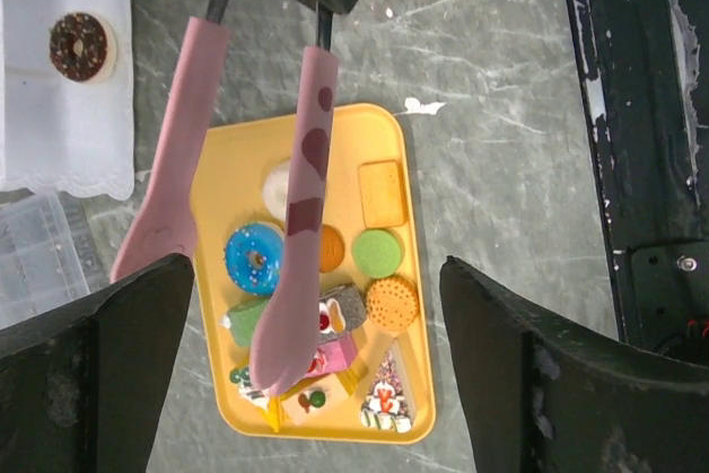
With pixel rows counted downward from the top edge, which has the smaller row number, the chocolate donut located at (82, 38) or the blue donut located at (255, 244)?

the chocolate donut

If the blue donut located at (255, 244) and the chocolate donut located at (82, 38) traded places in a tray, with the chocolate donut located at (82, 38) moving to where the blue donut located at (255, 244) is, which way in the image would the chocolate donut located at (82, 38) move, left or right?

right

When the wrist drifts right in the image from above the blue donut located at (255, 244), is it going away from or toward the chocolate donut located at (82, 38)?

away from

